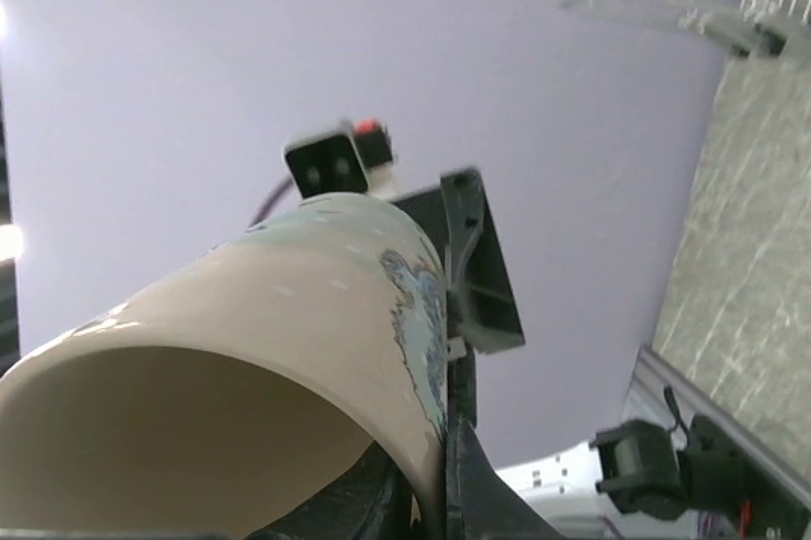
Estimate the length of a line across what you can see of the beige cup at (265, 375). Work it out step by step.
True size ≈ 7.3 cm
Edge pixels: (53, 341), (444, 404)
Size in the image = sqrt((444 - 53)^2 + (404 - 341)^2) = 396 px
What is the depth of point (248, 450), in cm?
17.4
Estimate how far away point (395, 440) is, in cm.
10.2
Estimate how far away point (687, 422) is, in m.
0.72
